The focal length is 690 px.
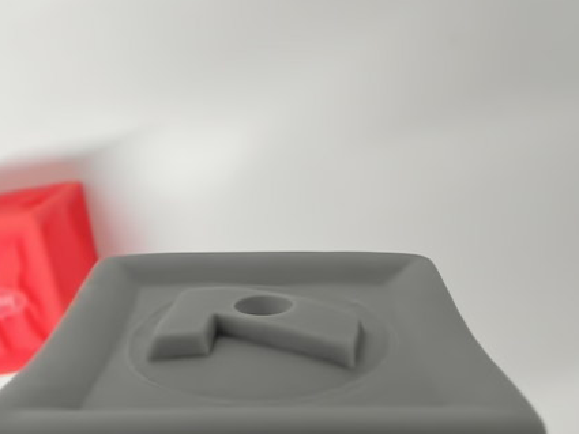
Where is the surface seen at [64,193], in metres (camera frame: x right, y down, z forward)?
(-0.083, -0.008, 0.254)

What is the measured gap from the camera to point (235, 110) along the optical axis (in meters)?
0.263

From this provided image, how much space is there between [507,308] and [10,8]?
8.82 inches

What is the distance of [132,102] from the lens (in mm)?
262

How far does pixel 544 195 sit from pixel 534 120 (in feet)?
0.098

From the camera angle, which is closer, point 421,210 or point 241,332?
point 241,332

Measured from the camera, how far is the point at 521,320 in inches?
11.27

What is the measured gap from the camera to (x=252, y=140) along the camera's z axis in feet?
0.874

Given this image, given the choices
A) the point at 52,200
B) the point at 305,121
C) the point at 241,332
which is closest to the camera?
the point at 241,332

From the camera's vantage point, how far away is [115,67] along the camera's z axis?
25.9 centimetres

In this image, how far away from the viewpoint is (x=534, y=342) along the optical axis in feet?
0.948

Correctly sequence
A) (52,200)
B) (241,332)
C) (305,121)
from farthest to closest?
(305,121) → (52,200) → (241,332)

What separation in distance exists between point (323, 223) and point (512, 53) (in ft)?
0.309

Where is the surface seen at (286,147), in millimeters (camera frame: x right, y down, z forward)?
(-1, -27, 267)

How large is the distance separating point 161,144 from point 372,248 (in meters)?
0.093

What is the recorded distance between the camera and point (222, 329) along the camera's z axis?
9.0cm

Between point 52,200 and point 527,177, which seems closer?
point 52,200

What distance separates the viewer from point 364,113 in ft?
0.867

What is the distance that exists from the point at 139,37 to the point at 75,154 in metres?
0.051

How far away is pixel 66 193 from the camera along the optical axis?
255 millimetres

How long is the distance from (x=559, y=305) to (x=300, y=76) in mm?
141

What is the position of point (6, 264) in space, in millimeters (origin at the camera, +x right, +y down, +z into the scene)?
(-92, 16, 224)
